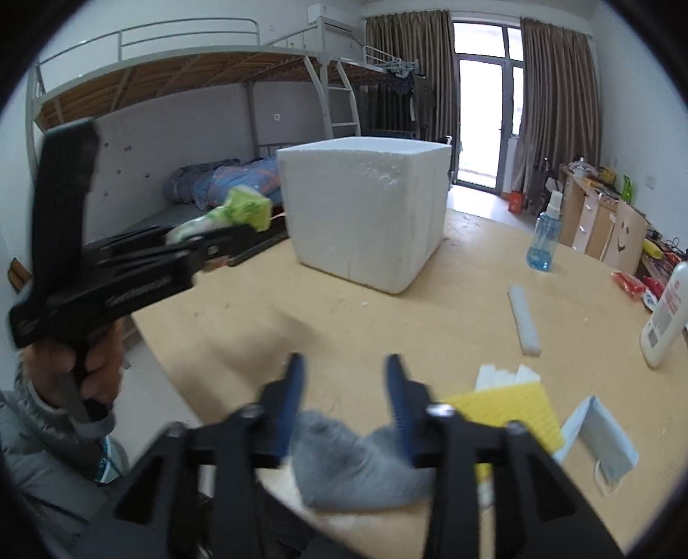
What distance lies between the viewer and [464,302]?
0.29 m

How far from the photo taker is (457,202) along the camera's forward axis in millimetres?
2731

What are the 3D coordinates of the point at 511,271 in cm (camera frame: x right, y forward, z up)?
(25.1, 33.9, 3.2)

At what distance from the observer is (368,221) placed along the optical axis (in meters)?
0.27

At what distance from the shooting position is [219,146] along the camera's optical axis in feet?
6.52

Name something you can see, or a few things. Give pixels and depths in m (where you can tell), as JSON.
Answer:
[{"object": "grey sock", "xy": [348, 464], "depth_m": 0.141}, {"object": "white lotion bottle", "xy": [666, 318]}, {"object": "yellow foam net sleeve", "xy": [512, 408]}, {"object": "blue spray bottle", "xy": [544, 241], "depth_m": 0.315}, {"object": "white foam stick", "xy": [524, 320], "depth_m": 0.247}, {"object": "face mask", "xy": [601, 443]}]

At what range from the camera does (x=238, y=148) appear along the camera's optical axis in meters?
2.16

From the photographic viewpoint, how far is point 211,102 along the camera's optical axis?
169.8 cm

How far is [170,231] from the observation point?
0.16m

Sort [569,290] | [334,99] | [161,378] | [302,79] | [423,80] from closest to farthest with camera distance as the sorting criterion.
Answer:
1. [569,290]
2. [161,378]
3. [302,79]
4. [423,80]
5. [334,99]

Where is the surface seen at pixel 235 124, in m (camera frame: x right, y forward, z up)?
(-1.053, 2.007, 1.630)

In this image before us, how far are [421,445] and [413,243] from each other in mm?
234

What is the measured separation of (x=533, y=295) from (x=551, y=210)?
13.6 cm

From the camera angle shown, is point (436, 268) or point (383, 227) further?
point (436, 268)

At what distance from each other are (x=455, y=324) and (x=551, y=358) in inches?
4.73

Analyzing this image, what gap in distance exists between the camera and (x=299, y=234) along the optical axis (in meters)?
0.34

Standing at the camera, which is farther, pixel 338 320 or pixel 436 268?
pixel 436 268

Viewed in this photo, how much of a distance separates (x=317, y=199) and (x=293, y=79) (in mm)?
2957
